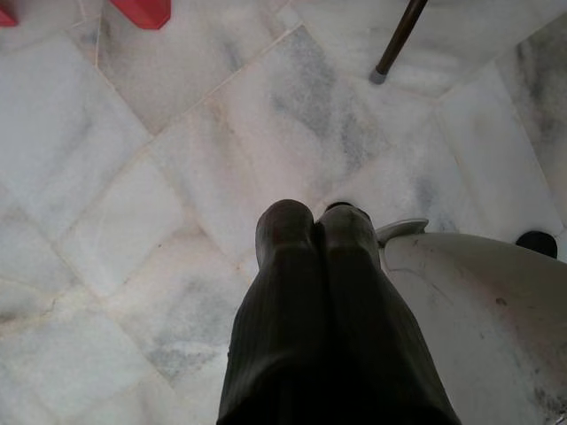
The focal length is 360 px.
(1) What is the Euclidean distance between the spot at pixel column 65, row 299 and the spot at pixel column 402, row 74 in m?
Solution: 0.76 m
(2) Calculate the distance from the spot at pixel column 107, row 297 to the spot at pixel column 52, row 94. Answer in m.
Solution: Roughly 0.40 m in a straight line.
(3) What depth would a depth sensor at the camera report for the spot at pixel column 402, row 74 in m?
Solution: Approximately 0.62 m.
(4) i need the depth for the spot at pixel column 65, row 299
Answer in m.
Solution: That's 0.71 m.
(5) Distance of the spot at pixel column 107, row 297 from the lens in m?
Solution: Close to 0.70 m.
(6) 1.6 m — is the spot at pixel column 192, row 322 closer than that to the camera? Write 1 for yes and 0 for no.
Solution: 1
(7) depth from camera for the spot at pixel column 40, row 333
Answer in m.
Solution: Maybe 0.72 m.
(8) What's the distance from my viewpoint to the spot at pixel column 52, row 94 in m?
Solution: I'd say 0.68 m.
